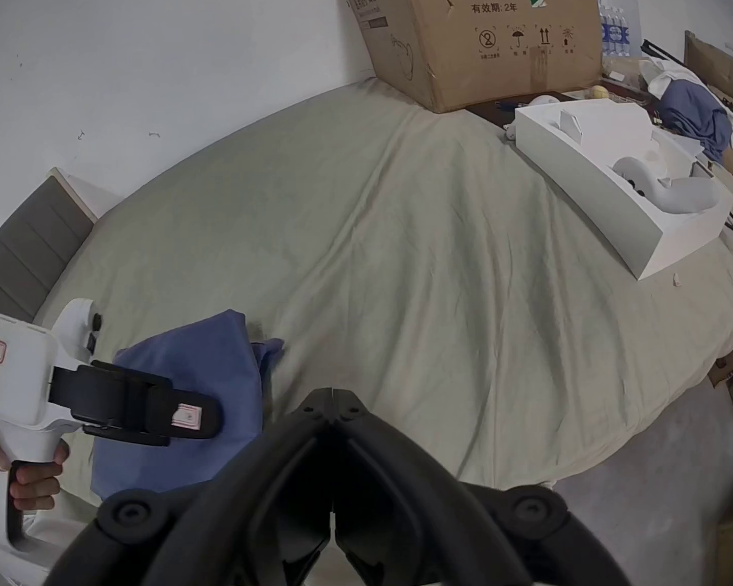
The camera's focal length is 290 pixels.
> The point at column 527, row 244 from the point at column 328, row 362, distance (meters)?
Approx. 0.225 meters.
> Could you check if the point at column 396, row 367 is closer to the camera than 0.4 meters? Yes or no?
Yes.
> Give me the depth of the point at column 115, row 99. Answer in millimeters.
Approx. 679 millimeters.
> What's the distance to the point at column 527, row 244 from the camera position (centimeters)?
Approx. 26.6 centimeters.
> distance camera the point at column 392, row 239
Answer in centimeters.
Approx. 31.8 centimeters.
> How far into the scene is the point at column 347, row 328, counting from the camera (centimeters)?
Approx. 26.3 centimeters.
